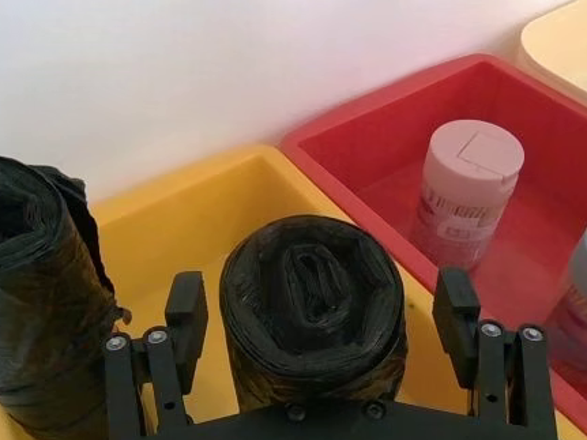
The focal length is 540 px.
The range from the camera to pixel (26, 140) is 9.1 in.
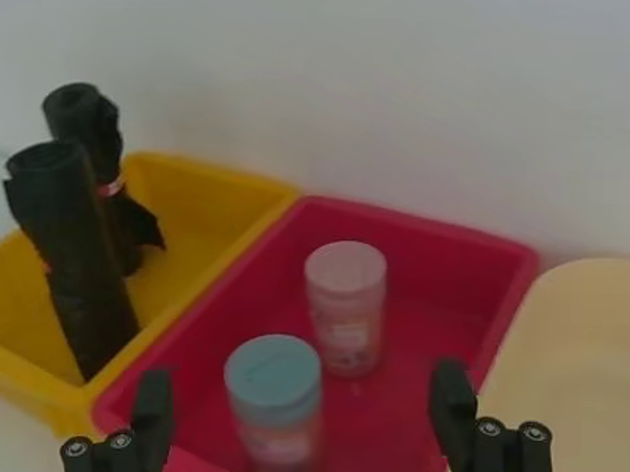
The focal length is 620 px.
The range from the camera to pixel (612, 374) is 15.9 in.
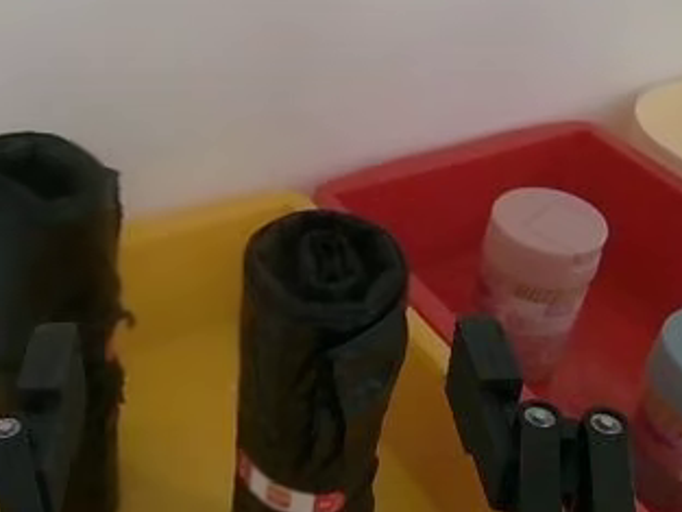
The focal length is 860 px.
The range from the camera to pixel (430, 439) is 13.4 in.
